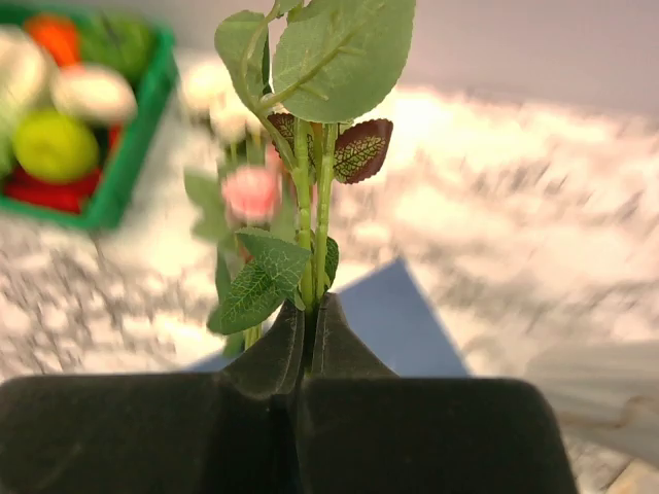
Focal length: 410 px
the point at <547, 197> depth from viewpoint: 44.3 centimetres
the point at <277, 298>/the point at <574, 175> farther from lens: the point at <574, 175>
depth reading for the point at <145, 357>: 41.1 centimetres
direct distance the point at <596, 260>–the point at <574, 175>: 9.9 centimetres
